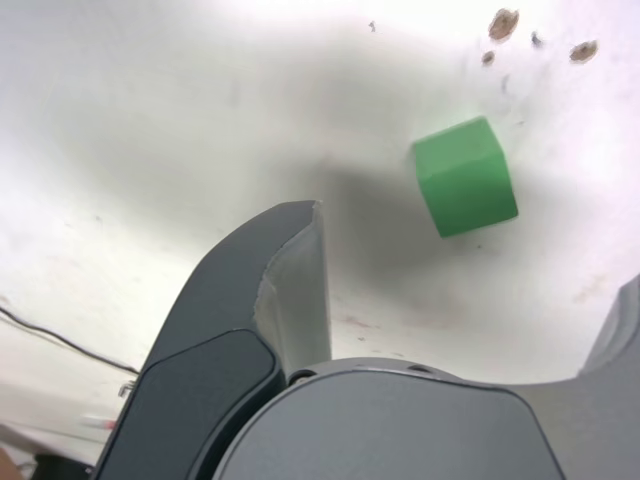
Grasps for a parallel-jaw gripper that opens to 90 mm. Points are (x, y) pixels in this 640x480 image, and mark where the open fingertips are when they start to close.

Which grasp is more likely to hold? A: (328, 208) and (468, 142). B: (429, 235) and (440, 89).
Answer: B

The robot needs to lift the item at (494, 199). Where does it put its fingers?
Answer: [[403, 185], [521, 148]]

